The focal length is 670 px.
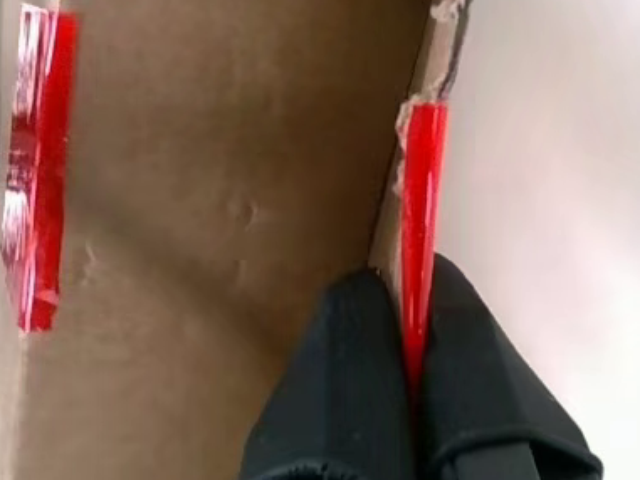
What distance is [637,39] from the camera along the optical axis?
125mm

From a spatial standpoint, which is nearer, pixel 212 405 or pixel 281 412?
pixel 281 412

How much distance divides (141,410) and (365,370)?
56mm

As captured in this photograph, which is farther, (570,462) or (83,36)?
(83,36)

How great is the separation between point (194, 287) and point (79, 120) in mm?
29

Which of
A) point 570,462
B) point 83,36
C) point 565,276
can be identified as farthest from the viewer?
point 565,276

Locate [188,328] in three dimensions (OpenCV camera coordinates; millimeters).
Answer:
(-20, 14, 104)

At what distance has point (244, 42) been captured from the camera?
0.302 ft

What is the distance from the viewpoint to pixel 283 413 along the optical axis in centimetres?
6.3

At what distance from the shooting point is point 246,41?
92mm

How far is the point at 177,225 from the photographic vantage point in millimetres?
97

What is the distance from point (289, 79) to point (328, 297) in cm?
3.3

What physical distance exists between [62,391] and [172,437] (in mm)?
20

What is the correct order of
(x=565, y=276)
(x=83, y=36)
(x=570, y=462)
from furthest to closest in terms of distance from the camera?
(x=565, y=276) → (x=83, y=36) → (x=570, y=462)

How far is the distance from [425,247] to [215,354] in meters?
0.05

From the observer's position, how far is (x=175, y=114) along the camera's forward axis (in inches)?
3.63

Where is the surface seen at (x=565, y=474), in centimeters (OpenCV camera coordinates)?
(2.3, 2.2, 6.0)

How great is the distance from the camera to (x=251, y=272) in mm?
104

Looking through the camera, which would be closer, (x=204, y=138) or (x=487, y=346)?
(x=487, y=346)

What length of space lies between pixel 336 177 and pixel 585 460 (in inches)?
2.18

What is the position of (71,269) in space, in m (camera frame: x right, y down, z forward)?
(-0.035, 0.004, 0.095)

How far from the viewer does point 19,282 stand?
0.10 metres

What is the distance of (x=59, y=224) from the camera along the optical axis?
0.09 m
